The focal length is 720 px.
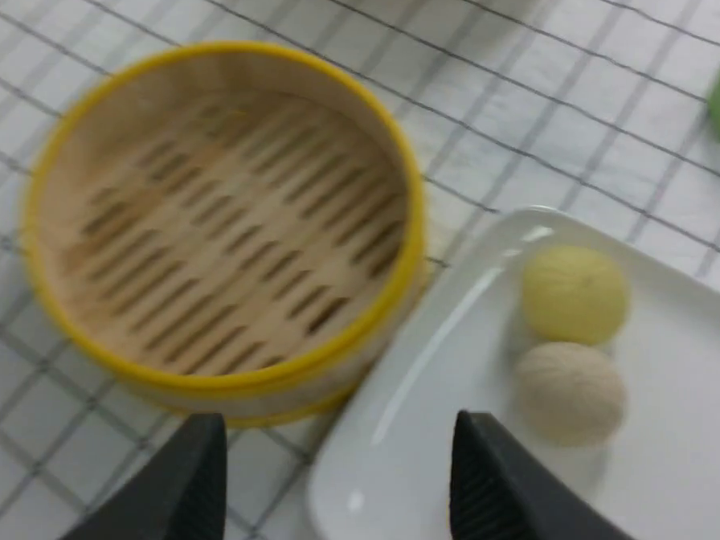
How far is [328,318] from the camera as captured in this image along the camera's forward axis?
1.278 feet

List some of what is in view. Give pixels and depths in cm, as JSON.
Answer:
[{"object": "steamer basket", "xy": [272, 402], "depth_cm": 36.7}, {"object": "white plate", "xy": [714, 473], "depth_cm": 36.9}]

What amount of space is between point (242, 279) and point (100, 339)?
0.08 meters

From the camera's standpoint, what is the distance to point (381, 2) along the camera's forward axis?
1.778 ft

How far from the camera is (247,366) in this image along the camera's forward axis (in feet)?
1.23

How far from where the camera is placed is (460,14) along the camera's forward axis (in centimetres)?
53.2

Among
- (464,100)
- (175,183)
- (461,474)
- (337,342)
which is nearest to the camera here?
(461,474)

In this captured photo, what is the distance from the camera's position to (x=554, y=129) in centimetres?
48.0

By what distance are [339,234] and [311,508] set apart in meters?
0.15

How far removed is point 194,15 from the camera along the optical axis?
548 mm

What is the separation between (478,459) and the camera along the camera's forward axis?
10.6 centimetres

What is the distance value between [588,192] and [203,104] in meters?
0.24

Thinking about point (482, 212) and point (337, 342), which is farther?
point (482, 212)

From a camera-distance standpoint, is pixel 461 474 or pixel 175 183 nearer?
pixel 461 474

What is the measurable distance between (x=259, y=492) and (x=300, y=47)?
316 millimetres

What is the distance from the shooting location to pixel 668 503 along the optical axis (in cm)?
36.3

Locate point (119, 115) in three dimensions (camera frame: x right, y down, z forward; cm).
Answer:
(-14.6, -9.4, 43.3)

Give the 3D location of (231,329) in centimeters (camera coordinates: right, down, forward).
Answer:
(-7.0, 3.2, 38.9)
